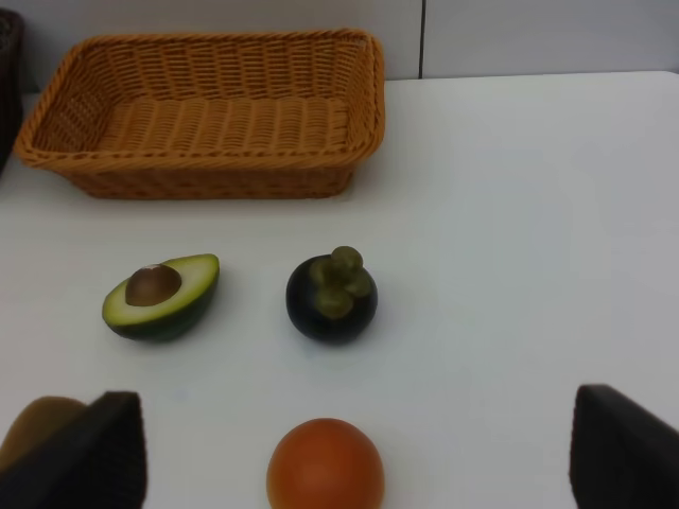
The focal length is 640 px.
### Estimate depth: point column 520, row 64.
Depth: 670 millimetres.

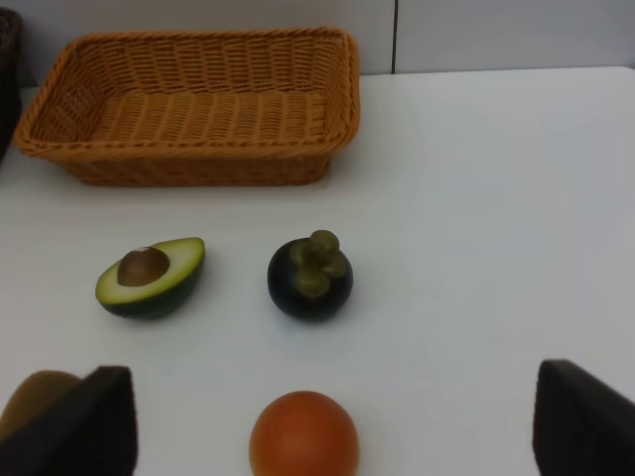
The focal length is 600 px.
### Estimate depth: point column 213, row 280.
Depth: 489 millimetres.

